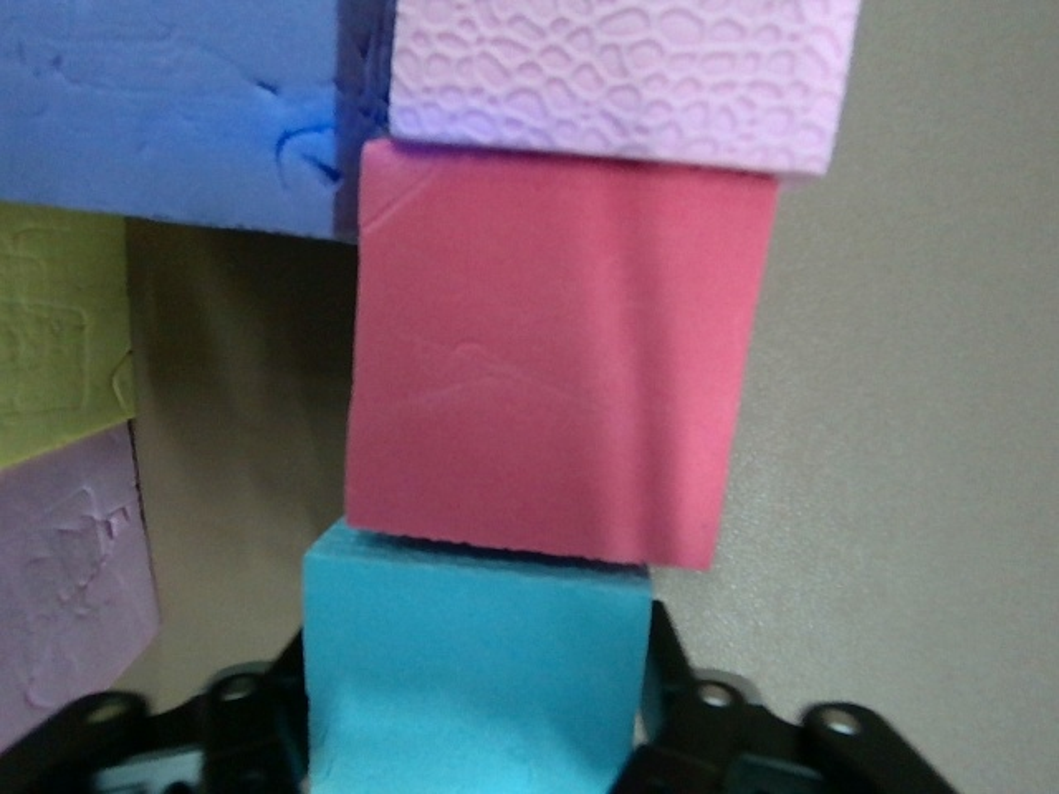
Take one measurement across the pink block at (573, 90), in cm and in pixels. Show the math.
True size ≈ 5.8 cm
Opposite edges: (391, 90), (844, 90)
Apparent size = 844 - 391 = 453 px
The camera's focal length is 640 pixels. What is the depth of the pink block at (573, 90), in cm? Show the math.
Distance = focal length × true size / apparent size = 640 × 5.8 / 453 = 8.2 cm
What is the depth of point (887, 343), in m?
0.147
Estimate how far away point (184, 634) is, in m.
0.177
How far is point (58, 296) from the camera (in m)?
0.133
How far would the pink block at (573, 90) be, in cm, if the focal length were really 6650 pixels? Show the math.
Distance = focal length × true size / apparent size = 6650 × 5.8 / 453 = 85.1 cm
